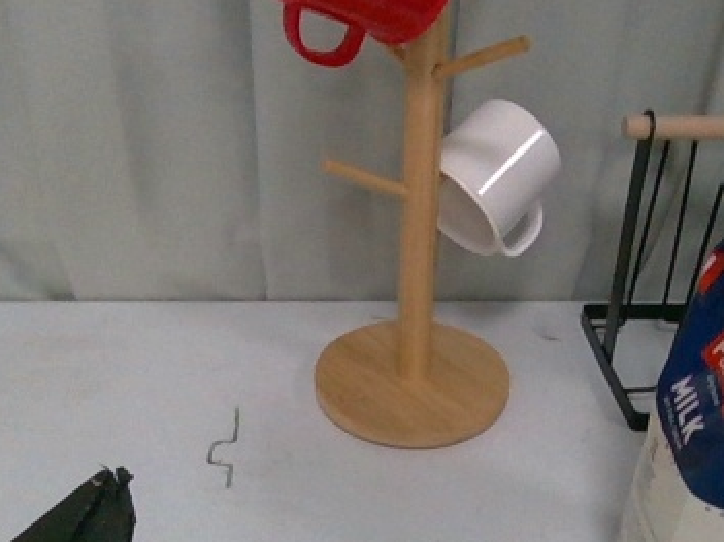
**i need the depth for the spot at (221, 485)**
Along the camera's viewing axis, the spot at (221, 485) is 0.460 metres out.

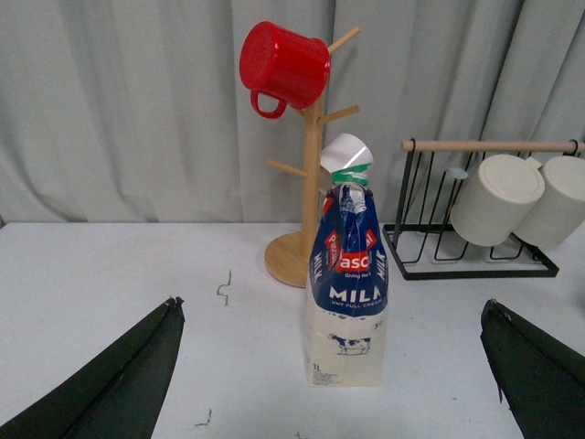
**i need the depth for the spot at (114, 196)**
Along the camera's viewing axis, the spot at (114, 196) is 0.584 metres out.

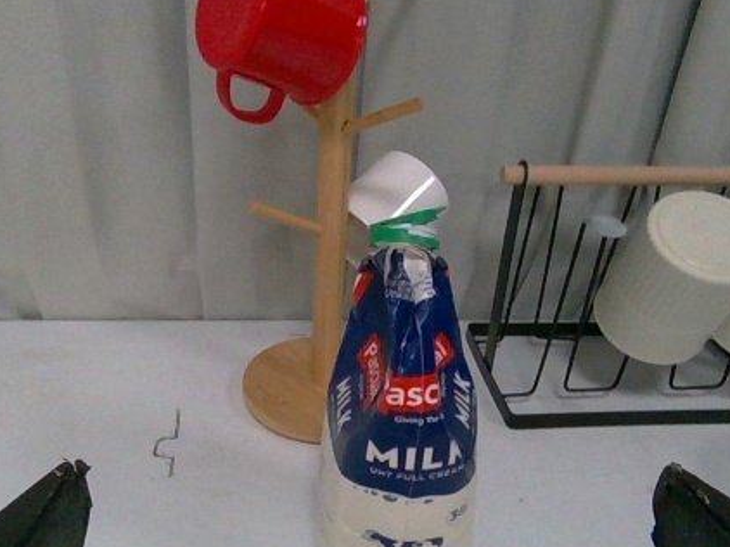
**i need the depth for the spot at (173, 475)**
Along the camera's viewing axis, the spot at (173, 475) is 0.445 metres out.

